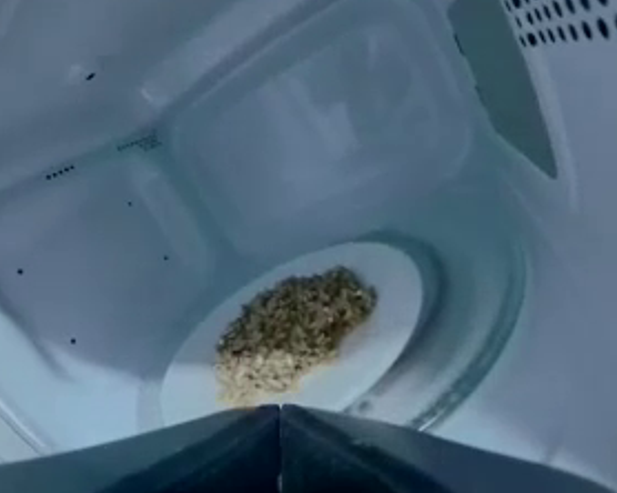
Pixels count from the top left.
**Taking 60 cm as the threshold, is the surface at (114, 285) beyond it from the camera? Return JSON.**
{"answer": false}

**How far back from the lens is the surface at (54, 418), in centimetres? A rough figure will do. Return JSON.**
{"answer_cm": 17}

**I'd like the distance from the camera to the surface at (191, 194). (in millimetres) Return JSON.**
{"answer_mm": 336}

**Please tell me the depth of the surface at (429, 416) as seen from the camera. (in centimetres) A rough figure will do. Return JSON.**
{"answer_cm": 11}

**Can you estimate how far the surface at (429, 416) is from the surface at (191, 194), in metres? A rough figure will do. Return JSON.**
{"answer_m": 0.30}

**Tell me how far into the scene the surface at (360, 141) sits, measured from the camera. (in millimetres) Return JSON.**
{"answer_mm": 252}

